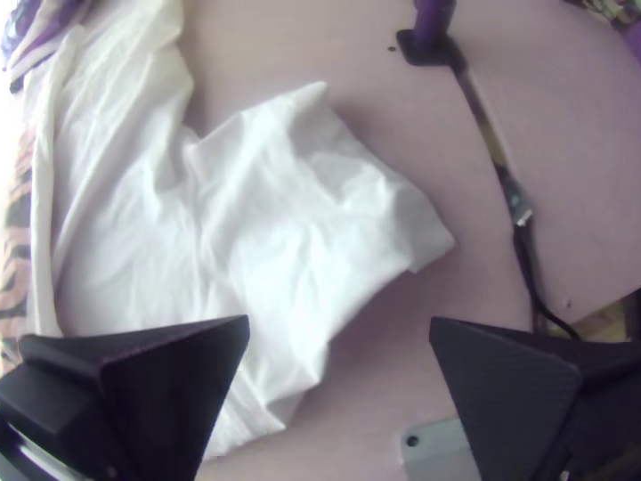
dist the spot at pixel (517, 178) to the spot at pixel (188, 373) (cm): 23.1
the spot at pixel (91, 330) depth estimate (cm): 19.9
straight-line distance the spot at pixel (91, 330) to the spot at pixel (353, 207) (cm): 23.5
3D dist the spot at pixel (381, 248) to the spot at pixel (361, 176) (cm): 5.1
the spot at pixel (353, 207) distance from viewpoint (cm): 16.4
range to the spot at pixel (361, 176) (cm): 17.5
the spot at pixel (517, 178) vs the spot at pixel (381, 248) nearer: spot at pixel (381, 248)
